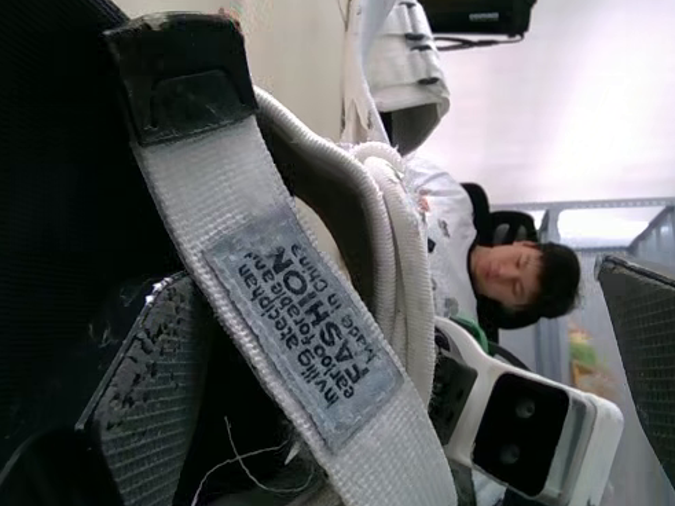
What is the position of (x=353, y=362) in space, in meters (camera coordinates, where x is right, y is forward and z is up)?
(0.003, 0.089, -0.018)

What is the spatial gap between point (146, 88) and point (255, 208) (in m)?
0.03

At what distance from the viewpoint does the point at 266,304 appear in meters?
0.09

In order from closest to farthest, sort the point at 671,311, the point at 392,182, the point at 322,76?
the point at 671,311 → the point at 392,182 → the point at 322,76

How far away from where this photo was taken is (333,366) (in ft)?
0.29

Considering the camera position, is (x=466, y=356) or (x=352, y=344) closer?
(x=352, y=344)

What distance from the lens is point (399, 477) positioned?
0.296ft

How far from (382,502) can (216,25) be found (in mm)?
83

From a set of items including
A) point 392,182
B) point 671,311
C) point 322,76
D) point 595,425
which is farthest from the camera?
point 322,76

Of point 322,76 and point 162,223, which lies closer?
point 162,223

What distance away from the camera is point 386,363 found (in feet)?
0.30

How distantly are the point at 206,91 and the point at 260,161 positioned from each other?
0.01 meters

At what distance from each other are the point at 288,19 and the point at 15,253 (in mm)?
220

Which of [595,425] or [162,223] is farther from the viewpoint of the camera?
[595,425]

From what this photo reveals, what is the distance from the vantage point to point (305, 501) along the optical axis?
96mm

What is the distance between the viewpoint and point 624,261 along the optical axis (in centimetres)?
9.1

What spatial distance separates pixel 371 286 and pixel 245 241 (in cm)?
2.8

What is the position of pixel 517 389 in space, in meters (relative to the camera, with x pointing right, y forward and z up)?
(0.072, 0.214, -0.054)

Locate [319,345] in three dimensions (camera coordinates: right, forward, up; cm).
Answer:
(-0.3, 8.8, -1.5)

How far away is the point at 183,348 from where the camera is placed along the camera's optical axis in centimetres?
8.1

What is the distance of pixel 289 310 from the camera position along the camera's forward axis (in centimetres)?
8.8

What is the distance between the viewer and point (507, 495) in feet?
0.68

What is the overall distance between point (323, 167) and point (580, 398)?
0.15 m
